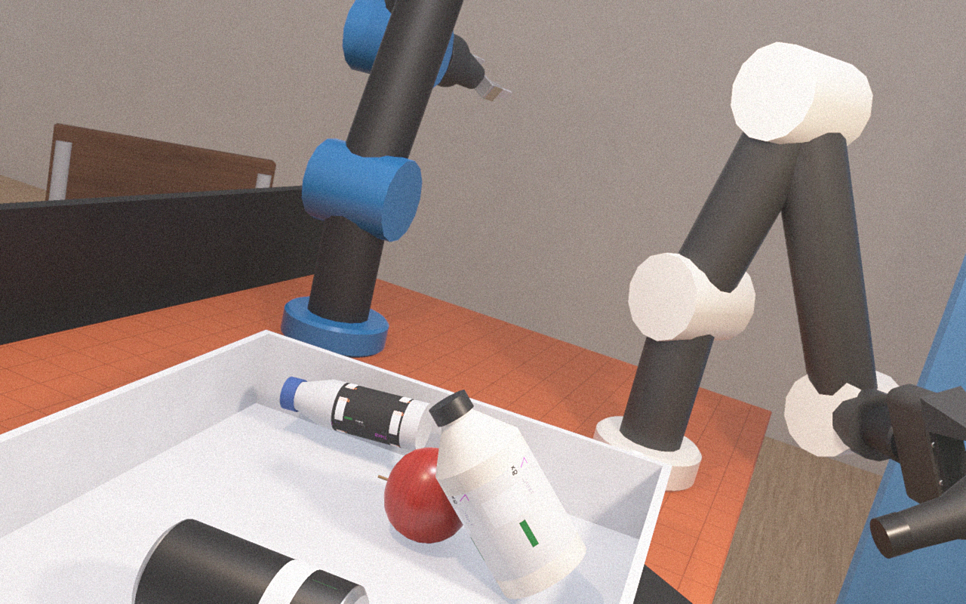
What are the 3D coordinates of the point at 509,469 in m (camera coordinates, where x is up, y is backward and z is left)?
(-0.115, -0.643, -0.019)

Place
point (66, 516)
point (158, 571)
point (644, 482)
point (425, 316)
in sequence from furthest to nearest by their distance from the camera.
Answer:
point (425, 316)
point (644, 482)
point (66, 516)
point (158, 571)

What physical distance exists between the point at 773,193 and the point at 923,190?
2853 mm

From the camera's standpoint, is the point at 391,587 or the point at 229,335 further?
the point at 229,335

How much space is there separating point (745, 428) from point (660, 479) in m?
0.466

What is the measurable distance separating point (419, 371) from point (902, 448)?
533mm

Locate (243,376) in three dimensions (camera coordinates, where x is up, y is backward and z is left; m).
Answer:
(-0.069, -0.862, 0.222)

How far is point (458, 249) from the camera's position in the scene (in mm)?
4043

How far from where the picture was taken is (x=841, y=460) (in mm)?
3606

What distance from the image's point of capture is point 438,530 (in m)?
0.694

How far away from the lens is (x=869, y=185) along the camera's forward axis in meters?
3.423

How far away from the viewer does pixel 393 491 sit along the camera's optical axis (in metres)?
0.698

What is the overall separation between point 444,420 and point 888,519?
1.092ft

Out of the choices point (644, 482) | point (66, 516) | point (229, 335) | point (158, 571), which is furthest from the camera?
point (229, 335)

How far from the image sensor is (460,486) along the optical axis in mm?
644

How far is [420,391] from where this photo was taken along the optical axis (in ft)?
2.793

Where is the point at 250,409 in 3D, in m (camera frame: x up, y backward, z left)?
(-0.102, -0.886, 0.222)

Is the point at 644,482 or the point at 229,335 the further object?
the point at 229,335

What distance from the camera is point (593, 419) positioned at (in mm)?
1093

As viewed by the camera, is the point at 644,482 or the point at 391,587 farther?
the point at 644,482

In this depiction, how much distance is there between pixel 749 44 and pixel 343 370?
9.972 feet

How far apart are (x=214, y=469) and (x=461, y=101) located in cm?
332.9

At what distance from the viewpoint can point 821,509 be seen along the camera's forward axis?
3.093 m
